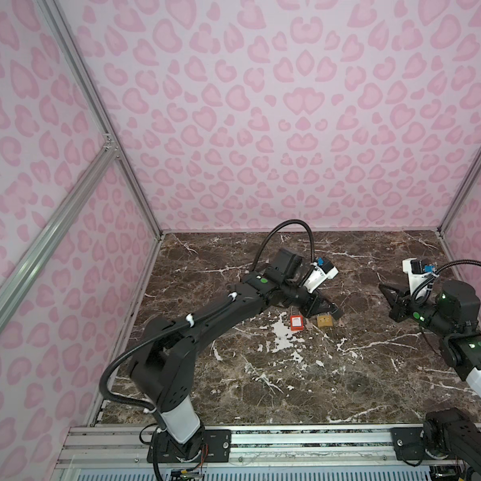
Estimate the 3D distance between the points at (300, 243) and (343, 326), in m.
0.381
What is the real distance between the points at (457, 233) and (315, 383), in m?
0.831
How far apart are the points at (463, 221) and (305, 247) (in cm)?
61.7
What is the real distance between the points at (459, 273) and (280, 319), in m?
0.722
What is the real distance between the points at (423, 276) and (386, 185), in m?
0.561
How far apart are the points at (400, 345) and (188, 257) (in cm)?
80.6
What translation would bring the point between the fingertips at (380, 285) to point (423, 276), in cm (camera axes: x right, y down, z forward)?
5.7, -3.0, -11.5
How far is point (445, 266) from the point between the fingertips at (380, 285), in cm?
17.2
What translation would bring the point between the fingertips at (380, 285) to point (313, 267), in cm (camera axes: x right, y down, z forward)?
-17.3, -4.7, -4.3
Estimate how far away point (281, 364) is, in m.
0.880
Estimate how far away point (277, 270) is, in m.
0.669
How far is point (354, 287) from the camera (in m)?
1.057
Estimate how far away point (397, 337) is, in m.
0.935
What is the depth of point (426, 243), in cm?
118.7
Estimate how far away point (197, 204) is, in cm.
116.5
